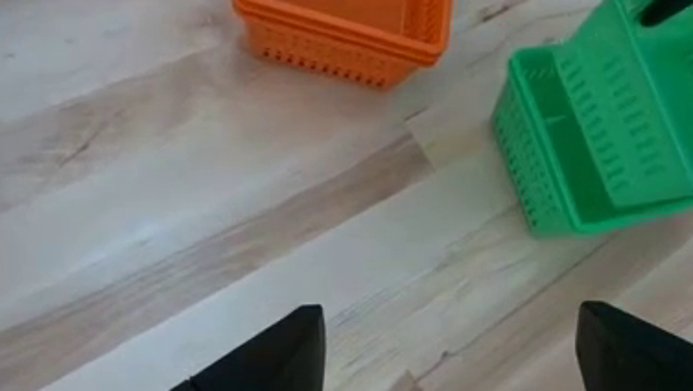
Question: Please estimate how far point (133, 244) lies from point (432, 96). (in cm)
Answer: approx 20 cm

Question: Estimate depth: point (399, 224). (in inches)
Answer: The camera is 14 in from point (399, 224).

